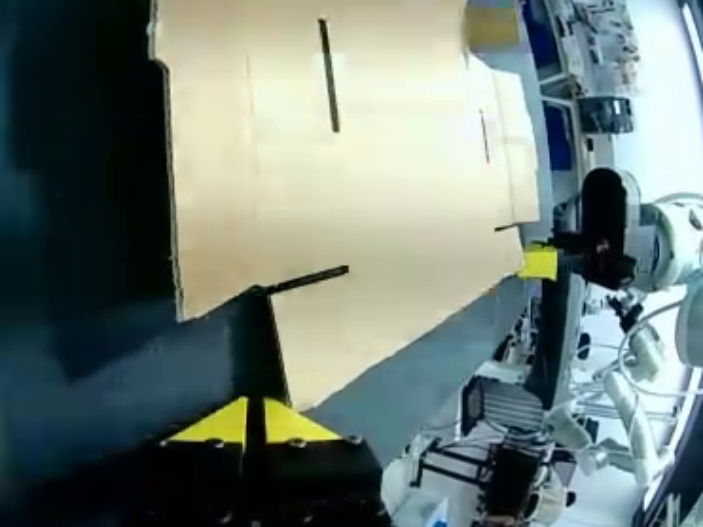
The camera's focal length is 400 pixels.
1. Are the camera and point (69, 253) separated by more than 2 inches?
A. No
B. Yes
B
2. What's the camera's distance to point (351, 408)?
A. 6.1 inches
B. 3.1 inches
A
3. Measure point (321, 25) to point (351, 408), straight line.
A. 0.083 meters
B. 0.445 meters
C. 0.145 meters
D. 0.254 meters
C
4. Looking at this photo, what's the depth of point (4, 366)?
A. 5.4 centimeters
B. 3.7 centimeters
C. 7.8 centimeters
A
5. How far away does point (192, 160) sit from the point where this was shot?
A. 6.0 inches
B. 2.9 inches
B
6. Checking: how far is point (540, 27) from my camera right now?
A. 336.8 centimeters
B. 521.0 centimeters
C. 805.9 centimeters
A
